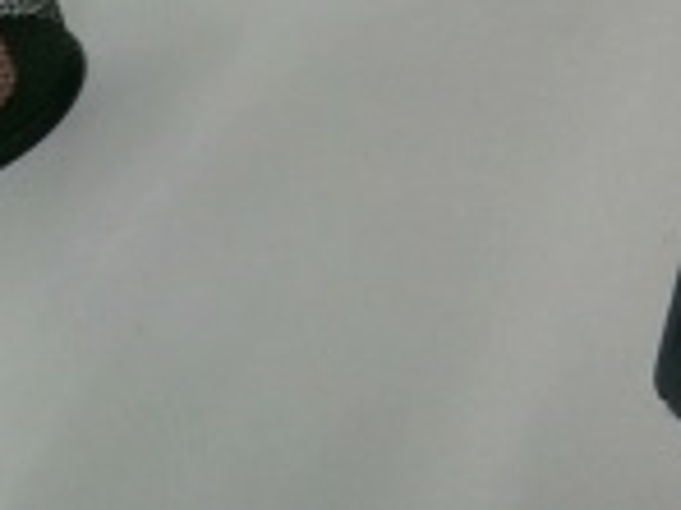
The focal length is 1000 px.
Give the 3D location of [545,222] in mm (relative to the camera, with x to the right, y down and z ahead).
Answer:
(41, -7, 222)

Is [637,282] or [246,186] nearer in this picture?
[637,282]

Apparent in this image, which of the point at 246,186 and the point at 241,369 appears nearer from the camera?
the point at 241,369

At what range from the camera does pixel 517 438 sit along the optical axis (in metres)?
0.187

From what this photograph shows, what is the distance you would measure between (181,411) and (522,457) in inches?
2.59

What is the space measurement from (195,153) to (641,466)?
0.134 metres

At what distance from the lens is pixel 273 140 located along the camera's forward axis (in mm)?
259

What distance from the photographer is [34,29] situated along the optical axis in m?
0.279

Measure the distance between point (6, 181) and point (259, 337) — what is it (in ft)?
0.335

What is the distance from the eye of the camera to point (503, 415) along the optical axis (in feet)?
0.625

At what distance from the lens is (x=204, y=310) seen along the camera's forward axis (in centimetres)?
22.2

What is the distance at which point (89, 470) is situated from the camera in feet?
0.645

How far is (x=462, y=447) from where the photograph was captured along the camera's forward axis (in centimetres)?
18.7

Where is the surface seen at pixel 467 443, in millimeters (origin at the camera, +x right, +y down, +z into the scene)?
(21, 34, 188)

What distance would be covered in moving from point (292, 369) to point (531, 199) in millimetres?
64

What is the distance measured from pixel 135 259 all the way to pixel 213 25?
9.8 cm

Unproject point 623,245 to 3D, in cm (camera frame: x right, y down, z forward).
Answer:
(5.4, -0.2, 21.4)

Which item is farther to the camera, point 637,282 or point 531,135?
point 531,135

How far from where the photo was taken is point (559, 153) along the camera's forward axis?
0.773 feet

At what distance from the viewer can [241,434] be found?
7.75 inches

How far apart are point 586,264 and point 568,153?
33 mm
